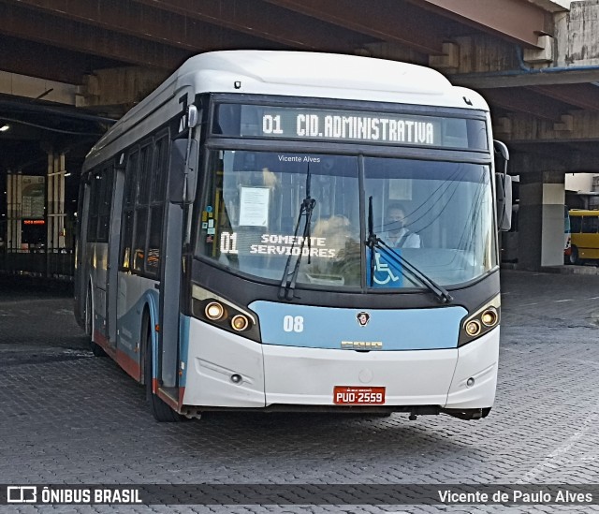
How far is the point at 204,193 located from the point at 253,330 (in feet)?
3.71

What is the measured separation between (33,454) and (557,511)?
13.4 ft

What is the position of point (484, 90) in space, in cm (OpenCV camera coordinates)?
(453, -408, 2709)

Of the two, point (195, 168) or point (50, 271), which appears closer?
point (195, 168)

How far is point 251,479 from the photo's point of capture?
779 centimetres

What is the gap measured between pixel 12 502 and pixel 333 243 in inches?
118

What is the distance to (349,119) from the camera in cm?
873

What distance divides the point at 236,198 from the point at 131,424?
2.83 m

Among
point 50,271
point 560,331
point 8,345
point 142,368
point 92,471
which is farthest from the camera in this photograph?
point 50,271

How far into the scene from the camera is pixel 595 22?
2208 cm

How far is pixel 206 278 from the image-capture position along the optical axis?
27.5 feet

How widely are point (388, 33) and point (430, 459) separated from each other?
12689 millimetres

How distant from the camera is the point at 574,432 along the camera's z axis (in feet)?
33.5

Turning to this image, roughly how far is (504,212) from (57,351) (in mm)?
9248

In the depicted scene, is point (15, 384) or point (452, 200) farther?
point (15, 384)

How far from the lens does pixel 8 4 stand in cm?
1955

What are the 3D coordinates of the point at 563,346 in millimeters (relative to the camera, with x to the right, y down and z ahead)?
(4477, 1522, 18734)

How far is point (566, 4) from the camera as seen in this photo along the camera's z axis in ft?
72.2

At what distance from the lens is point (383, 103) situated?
882 centimetres

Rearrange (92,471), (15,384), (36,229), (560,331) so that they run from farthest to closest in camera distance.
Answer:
(36,229) > (560,331) > (15,384) > (92,471)

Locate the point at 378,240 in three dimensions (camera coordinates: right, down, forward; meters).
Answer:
(0.61, -0.13, 8.50)

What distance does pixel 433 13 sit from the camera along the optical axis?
69.6ft
